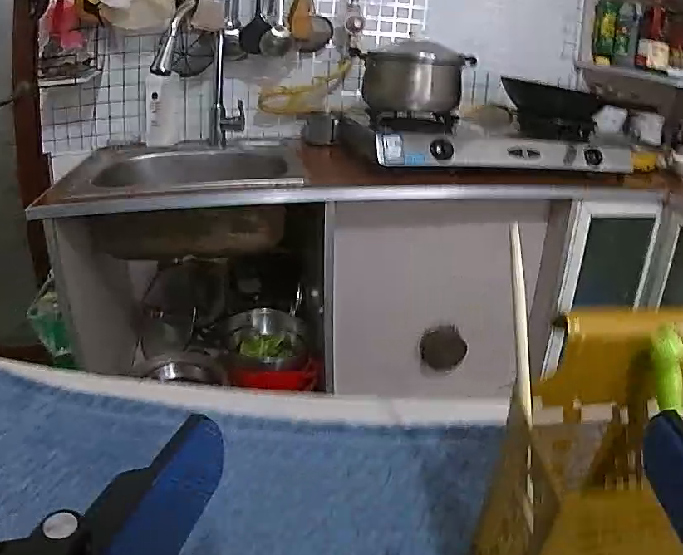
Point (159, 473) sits 8.7 centimeters from the camera.
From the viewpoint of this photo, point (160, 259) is 108.4 centimeters away.
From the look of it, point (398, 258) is 113.9 centimeters from the camera.
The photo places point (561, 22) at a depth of 149.7 centimeters.
